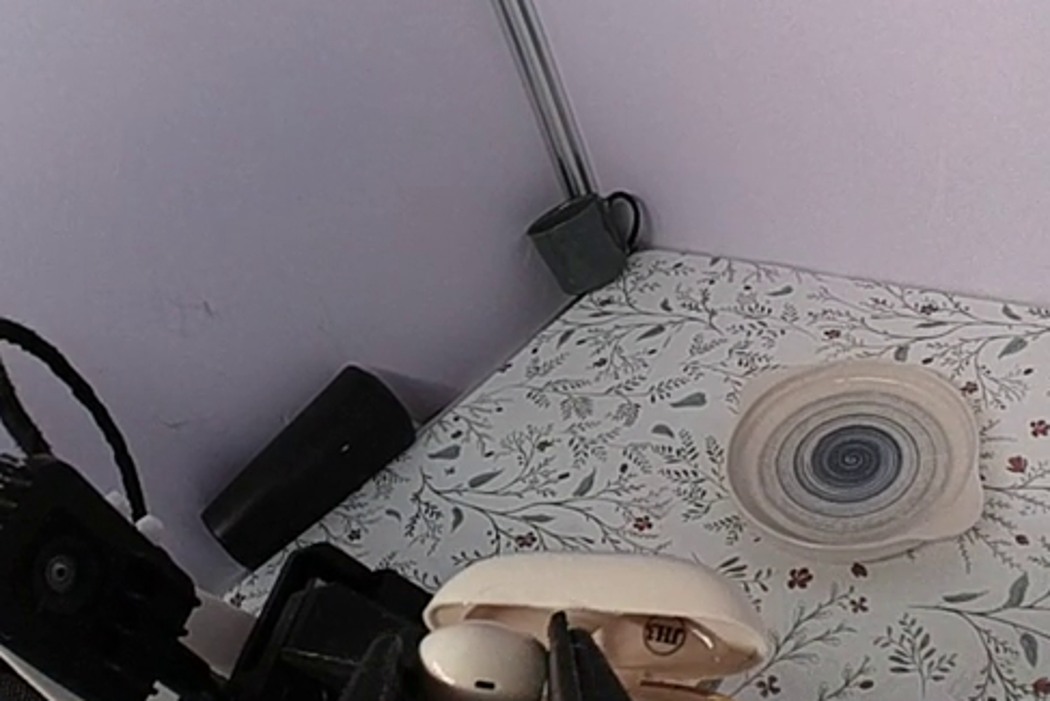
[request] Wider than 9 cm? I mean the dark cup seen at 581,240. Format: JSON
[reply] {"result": true}
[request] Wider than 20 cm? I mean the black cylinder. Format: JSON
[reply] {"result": false}
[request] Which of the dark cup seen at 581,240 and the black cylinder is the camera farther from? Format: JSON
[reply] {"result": "dark cup"}
